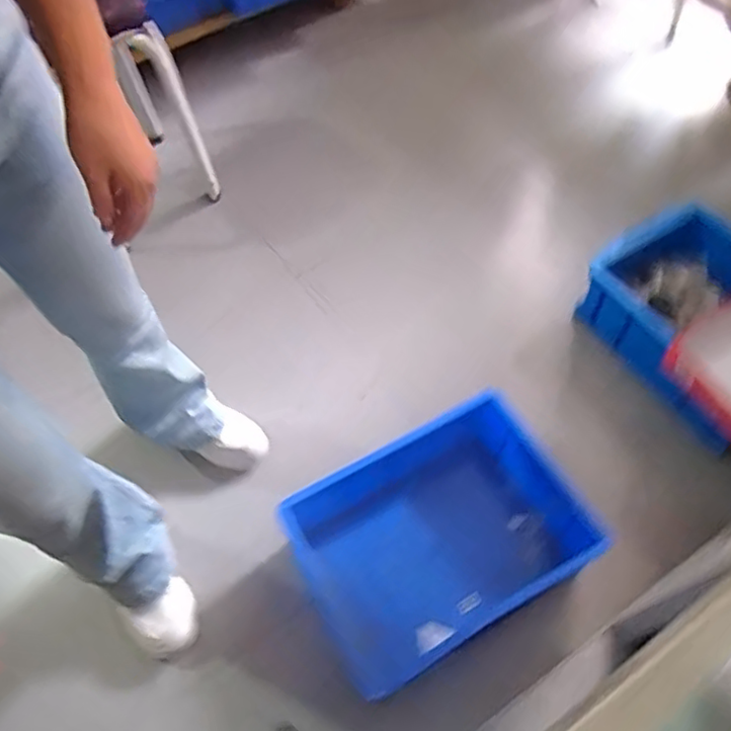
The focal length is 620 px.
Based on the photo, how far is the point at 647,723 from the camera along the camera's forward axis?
409 mm

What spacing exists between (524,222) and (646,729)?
1265mm

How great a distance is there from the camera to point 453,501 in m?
1.09

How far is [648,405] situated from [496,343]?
1.092 feet

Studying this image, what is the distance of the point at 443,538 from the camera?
1.06 m

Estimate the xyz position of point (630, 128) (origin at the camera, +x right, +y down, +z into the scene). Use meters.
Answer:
(0.807, -0.724, 1.893)

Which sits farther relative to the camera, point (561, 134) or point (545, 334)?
point (561, 134)

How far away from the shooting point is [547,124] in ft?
6.66

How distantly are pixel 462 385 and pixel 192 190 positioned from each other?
0.80 metres

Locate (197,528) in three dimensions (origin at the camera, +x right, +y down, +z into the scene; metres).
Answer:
(-0.287, 0.279, 1.065)

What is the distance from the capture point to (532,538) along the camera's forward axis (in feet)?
3.44

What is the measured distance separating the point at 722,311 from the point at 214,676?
1109 millimetres

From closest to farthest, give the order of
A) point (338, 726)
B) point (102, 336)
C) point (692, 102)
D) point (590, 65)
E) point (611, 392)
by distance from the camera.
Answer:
point (102, 336) < point (338, 726) < point (611, 392) < point (692, 102) < point (590, 65)

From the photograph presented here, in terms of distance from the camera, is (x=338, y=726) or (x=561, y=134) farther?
(x=561, y=134)

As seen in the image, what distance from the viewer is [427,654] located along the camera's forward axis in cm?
95.0

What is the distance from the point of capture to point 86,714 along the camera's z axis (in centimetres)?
94.5

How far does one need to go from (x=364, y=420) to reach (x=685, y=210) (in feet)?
2.54

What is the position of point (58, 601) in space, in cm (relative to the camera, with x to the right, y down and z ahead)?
(-51.0, 39.3, 103.1)

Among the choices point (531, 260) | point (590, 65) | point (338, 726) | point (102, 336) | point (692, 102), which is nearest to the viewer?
point (102, 336)

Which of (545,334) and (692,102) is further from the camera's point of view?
(692,102)

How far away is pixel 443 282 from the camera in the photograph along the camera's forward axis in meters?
1.46

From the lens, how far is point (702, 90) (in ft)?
5.55

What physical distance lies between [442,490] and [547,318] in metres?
0.52
